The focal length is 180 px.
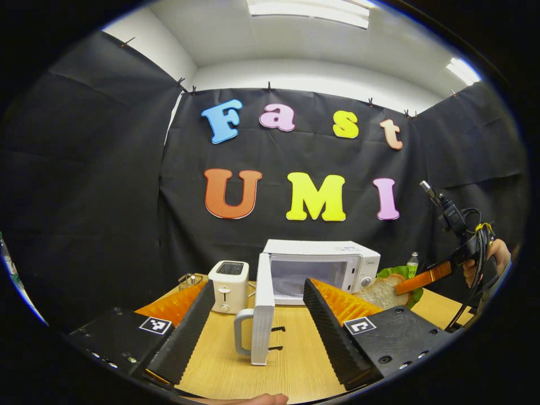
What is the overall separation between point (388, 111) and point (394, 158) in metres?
0.472

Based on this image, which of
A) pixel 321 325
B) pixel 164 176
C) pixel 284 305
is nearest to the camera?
pixel 321 325

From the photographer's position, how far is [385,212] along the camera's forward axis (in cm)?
90.9

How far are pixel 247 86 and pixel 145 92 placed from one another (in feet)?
2.394

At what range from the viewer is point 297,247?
632mm

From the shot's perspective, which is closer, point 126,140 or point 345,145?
point 126,140

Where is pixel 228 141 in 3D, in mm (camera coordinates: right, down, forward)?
(-239, -401, 964)

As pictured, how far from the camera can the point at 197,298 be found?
0.100 metres

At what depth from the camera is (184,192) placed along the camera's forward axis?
86.5 centimetres

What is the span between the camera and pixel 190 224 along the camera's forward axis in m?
0.854

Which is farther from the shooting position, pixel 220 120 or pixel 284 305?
pixel 220 120

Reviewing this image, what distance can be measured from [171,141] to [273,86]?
83.5 centimetres

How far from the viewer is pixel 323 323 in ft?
0.282

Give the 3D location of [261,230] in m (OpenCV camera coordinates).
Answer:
(-0.044, 0.165, 0.907)

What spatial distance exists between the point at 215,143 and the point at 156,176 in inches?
15.49

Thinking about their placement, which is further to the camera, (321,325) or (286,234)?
(286,234)

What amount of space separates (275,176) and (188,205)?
494mm

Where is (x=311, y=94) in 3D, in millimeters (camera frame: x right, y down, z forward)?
(293, -855, 1018)

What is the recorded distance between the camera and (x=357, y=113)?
1013 millimetres

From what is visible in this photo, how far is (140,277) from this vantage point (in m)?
0.647

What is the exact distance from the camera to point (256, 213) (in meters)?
0.920

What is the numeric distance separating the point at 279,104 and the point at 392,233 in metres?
1.164

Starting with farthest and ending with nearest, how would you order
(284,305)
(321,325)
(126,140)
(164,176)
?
1. (164,176)
2. (126,140)
3. (284,305)
4. (321,325)
